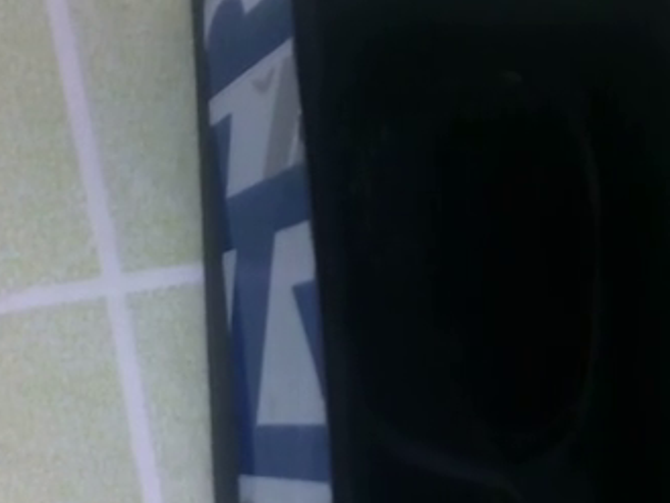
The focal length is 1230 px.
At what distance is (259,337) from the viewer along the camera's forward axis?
0.170 m

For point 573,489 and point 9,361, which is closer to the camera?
point 9,361

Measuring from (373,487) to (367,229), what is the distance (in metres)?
0.039

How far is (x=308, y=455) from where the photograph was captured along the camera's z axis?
0.157 metres

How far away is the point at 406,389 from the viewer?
18.7cm

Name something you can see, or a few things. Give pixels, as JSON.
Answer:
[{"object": "glasses", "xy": [477, 275]}]

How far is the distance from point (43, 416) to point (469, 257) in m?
0.068

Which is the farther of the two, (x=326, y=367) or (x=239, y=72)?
(x=239, y=72)

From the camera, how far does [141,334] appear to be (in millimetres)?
182

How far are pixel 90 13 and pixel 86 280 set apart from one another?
0.129 ft

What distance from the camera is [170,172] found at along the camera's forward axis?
0.187m

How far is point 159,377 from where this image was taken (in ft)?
0.598

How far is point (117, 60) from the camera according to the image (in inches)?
7.32

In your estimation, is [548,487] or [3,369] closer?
[3,369]

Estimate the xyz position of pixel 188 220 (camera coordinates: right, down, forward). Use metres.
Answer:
(-0.022, -0.005, 0.187)

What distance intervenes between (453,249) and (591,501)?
4.7 centimetres

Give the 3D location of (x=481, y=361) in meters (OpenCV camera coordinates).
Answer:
(0.023, 0.017, 0.192)

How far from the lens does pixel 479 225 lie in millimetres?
193
